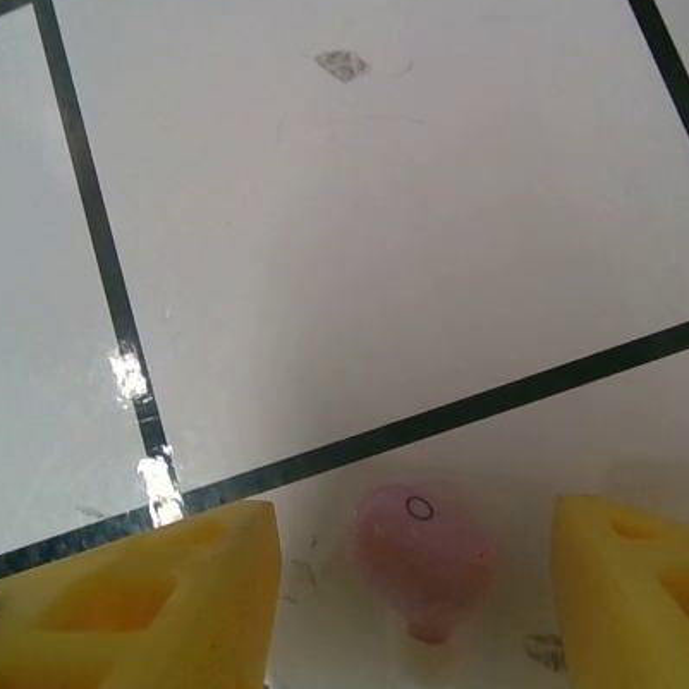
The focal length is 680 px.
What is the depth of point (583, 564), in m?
0.08
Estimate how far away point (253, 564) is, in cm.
8.1
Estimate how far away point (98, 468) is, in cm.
11.3
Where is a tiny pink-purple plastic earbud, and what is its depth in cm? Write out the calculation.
Pixel: (421, 552)
Edge pixels: (373, 493), (470, 612)
Apparent size = sqrt((470 - 373)**2 + (612 - 493)**2) = 154 px
True size ~ 2.2 cm
Distance = focal length * true size / apparent size = 680 * 2.2 / 154 = 9.7 cm
